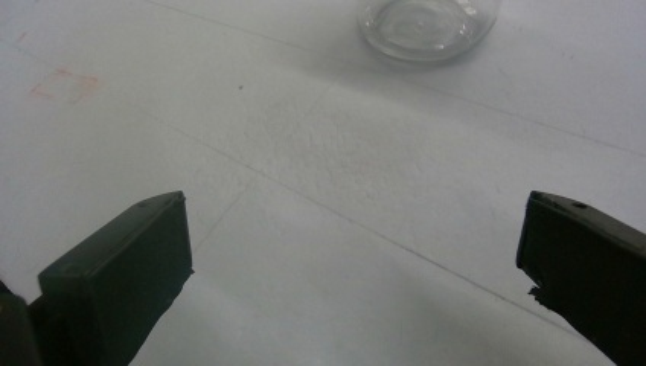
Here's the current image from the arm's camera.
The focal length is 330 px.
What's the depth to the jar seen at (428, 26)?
The jar seen at (428, 26) sits about 217 mm away.
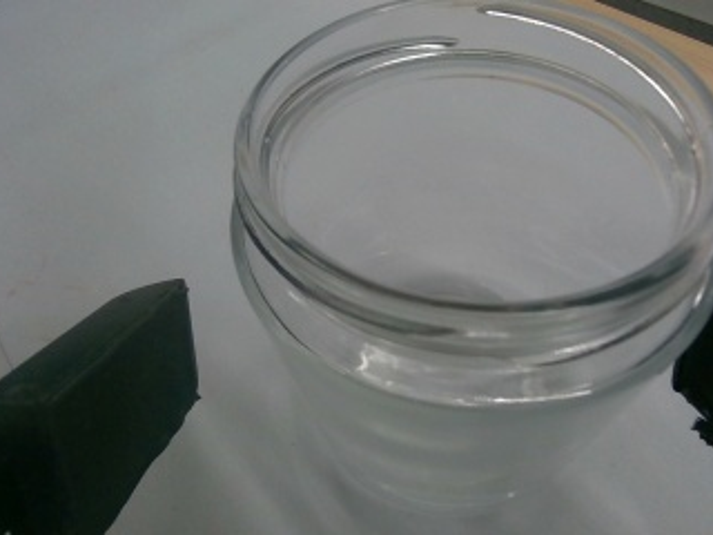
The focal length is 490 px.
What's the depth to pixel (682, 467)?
Pixel (682, 467) sits about 133 mm away.
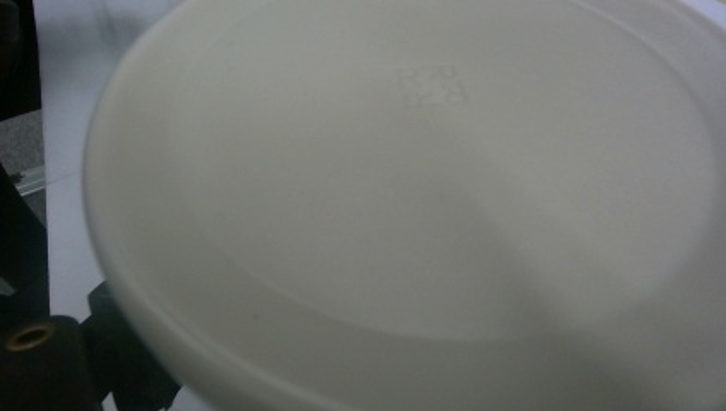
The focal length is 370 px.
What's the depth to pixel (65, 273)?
Pixel (65, 273) sits about 181 mm away.
